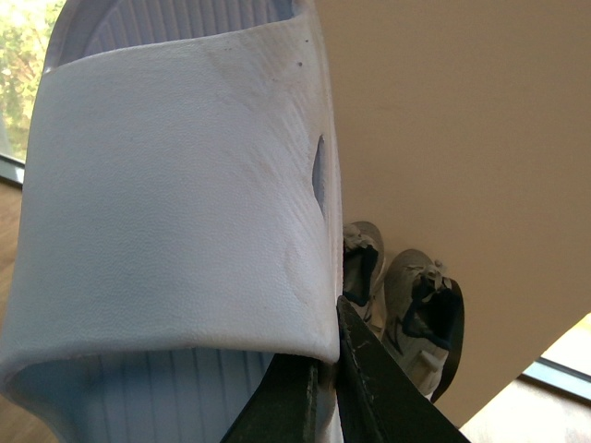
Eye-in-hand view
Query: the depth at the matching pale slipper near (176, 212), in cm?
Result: 6.9 centimetres
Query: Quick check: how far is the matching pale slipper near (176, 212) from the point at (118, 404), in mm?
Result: 72 millimetres
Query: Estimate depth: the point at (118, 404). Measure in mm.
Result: 106 millimetres
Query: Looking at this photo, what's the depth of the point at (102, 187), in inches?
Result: 2.9 inches
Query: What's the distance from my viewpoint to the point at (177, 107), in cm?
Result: 7.5 centimetres
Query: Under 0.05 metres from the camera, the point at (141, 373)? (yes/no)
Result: No
